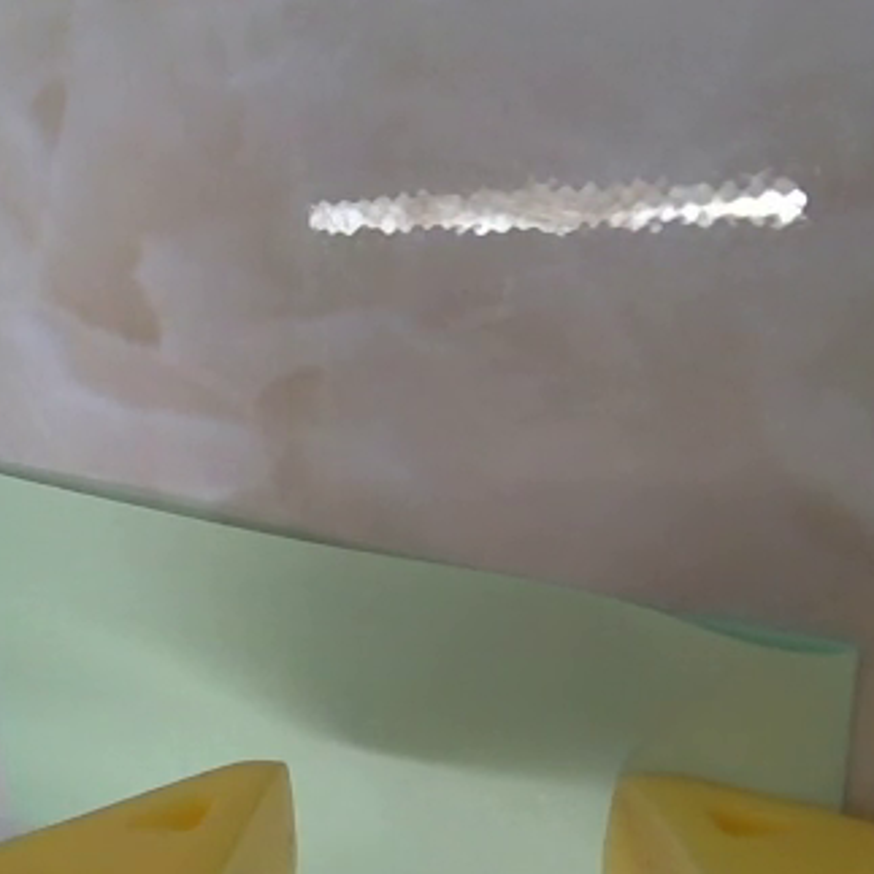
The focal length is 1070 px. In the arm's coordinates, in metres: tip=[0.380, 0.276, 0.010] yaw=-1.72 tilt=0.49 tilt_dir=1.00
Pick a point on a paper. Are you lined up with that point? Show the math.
Paper: pixel (455, 715)
Where the gripper would land: (486, 788)
Error right in the picture ~ -0.003 m
Error up in the picture ~ 0.007 m
Picture right, in the arm's axes = (cos(yaw), sin(yaw)) = (cos(-1.72), sin(-1.72)) = (-0.149, -0.989)
Picture up, in the arm's axes = (-sin(yaw), cos(yaw)) = (0.989, -0.149)
Move = error right * picture right + error up * picture up = -0.003 * (-0.149, -0.989) + 0.007 * (0.989, -0.149) = (0.007, 0.002) m
Goal = tip + move = (0.380, 0.276) + (0.007, 0.002) = (0.387, 0.278) m
Distance to move = sqrt(0.007**2 + 0.002**2) = 0.007 m
Lined up (within 0.02 m)? 0.007 < 0.02, so yes
